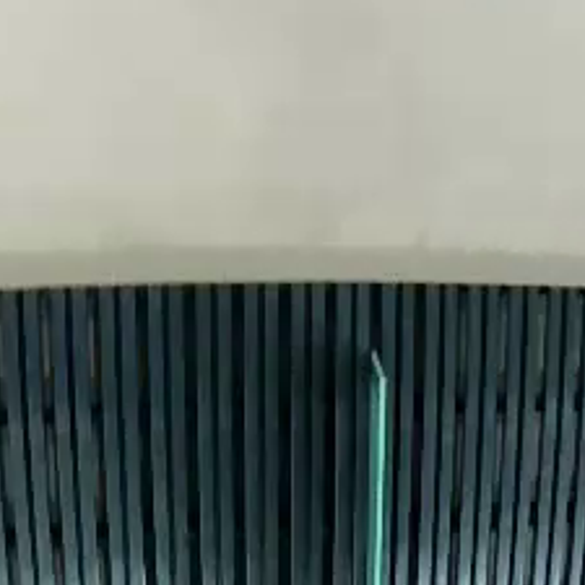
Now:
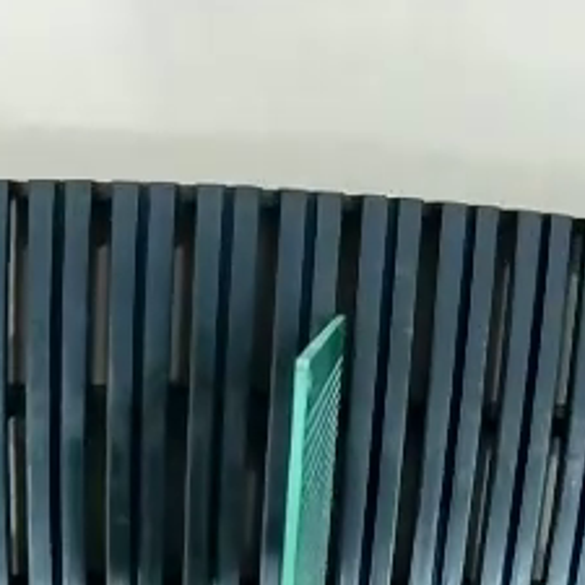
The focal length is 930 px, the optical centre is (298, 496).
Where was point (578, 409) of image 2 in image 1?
[512, 395]
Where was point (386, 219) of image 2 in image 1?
[395, 294]
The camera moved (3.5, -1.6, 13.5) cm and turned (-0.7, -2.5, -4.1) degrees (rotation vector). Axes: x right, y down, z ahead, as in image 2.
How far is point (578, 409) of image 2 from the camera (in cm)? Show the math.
In image 1: (512, 395)
Lens distortion: too large to triangulate
Depth by eye ≈ 18.9 cm
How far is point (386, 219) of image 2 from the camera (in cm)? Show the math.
In image 1: (395, 294)
Lens distortion: too large to triangulate
Depth by eye ≈ 17.2 cm
